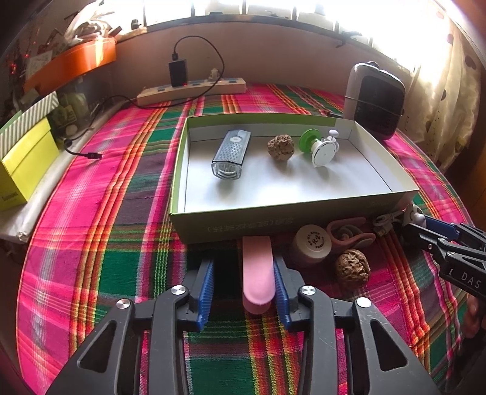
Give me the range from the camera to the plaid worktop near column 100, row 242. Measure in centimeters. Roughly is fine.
I'd say 13 cm.

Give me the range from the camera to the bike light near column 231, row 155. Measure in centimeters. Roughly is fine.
I'd say 16 cm.

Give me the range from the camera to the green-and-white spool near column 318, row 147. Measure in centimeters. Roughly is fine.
I'd say 17 cm.

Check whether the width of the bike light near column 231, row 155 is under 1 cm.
no

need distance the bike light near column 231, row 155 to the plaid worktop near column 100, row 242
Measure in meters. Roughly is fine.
Estimated: 0.14 m.

